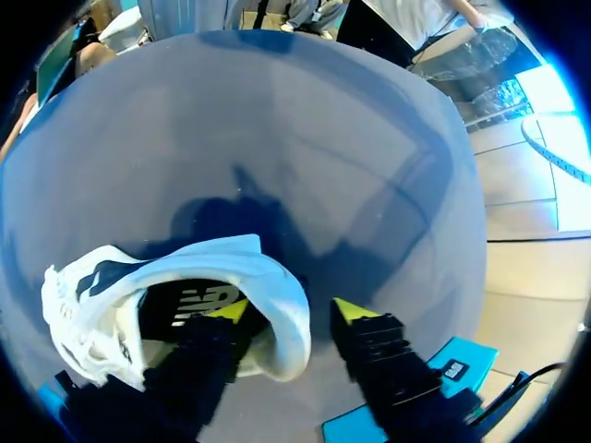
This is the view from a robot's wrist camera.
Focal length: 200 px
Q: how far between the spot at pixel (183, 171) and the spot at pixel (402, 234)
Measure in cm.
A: 27.0
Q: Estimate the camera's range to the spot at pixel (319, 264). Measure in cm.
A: 19.6
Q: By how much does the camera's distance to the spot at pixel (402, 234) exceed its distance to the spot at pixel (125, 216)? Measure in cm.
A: 9.4
